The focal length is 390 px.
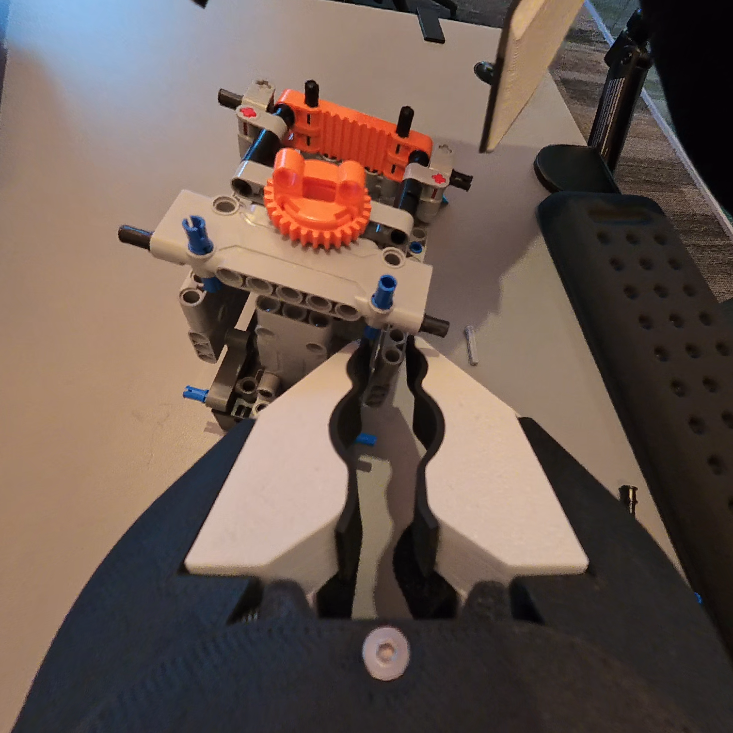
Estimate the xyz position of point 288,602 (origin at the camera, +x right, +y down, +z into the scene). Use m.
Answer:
(-0.011, 0.035, 0.057)

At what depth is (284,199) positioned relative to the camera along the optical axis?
10.9 cm

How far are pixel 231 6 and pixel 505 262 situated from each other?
0.971 feet

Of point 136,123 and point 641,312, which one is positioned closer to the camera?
point 641,312

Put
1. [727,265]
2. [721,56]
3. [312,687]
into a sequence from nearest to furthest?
1. [312,687]
2. [721,56]
3. [727,265]

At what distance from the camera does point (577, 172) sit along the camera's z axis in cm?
30.0

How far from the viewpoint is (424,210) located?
5.47 inches

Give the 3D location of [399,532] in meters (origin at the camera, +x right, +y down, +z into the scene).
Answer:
(0.016, 0.075, 0.171)

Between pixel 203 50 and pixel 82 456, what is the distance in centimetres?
28.9

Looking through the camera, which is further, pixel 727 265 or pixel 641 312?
pixel 727 265

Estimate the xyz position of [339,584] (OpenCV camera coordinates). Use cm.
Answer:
(-1.0, 9.1, 15.8)

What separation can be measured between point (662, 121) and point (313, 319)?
8.132 ft

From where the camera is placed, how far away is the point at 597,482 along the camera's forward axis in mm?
74

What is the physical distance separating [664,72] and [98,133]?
1.100 feet

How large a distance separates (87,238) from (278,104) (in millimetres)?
138

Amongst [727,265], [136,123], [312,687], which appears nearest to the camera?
[312,687]

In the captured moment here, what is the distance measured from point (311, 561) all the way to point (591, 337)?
22.8 cm

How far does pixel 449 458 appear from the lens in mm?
81

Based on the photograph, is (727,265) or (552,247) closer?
(552,247)

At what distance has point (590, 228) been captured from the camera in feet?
0.828

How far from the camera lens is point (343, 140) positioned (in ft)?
0.474

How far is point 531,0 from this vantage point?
0.093m

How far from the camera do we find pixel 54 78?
0.846ft
